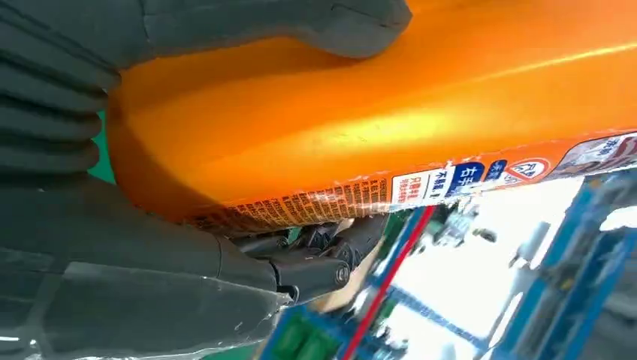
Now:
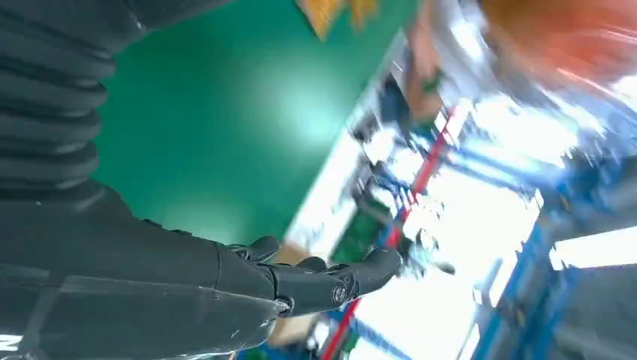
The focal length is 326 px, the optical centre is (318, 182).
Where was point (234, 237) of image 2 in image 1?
hidden
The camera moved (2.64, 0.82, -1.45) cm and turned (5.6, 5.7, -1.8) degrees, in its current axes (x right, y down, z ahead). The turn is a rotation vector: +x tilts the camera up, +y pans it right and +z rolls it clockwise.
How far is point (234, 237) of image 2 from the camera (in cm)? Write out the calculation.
Match in image 1: hidden, so can't triangulate
Depth ~ 63.7 cm
